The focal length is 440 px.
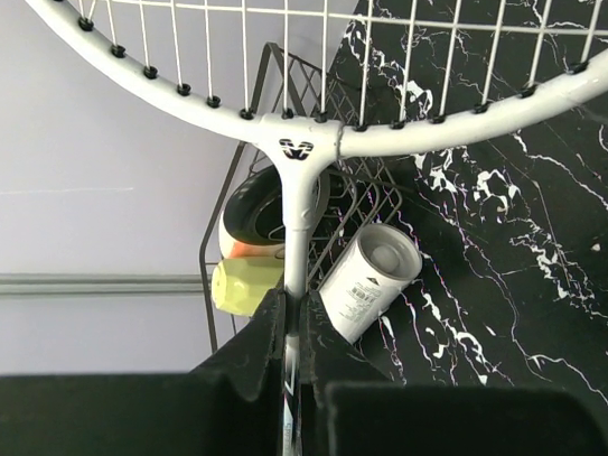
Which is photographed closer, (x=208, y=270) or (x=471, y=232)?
(x=471, y=232)

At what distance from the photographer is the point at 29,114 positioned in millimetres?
535

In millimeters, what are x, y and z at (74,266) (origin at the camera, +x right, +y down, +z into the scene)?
(-400, 66, 751)

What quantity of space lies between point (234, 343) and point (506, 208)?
294mm

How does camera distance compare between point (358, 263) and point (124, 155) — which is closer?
point (358, 263)

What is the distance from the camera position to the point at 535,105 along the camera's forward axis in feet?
0.314

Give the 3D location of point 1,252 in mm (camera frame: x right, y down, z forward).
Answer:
(-480, 39, 681)

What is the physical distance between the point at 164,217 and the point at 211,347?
67.9cm

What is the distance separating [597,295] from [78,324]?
740 millimetres

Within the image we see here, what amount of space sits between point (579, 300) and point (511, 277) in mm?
53

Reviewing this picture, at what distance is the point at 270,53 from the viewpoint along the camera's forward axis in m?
0.502

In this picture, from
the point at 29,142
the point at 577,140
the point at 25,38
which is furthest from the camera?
the point at 29,142

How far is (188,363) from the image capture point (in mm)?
78

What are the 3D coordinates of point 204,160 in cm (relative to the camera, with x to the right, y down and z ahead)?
(-15.2, -10.2, 66.4)

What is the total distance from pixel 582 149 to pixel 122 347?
2.336 ft

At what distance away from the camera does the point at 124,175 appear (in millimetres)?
643

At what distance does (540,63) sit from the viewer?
30.9 cm

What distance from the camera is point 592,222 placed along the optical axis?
0.270 m

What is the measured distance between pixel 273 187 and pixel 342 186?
3.56 inches

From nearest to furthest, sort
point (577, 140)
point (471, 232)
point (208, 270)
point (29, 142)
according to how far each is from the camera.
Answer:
point (577, 140) → point (471, 232) → point (29, 142) → point (208, 270)

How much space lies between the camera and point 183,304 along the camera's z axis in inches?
32.70

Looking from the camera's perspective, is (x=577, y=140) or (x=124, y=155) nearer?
(x=577, y=140)

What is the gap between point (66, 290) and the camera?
2.467ft
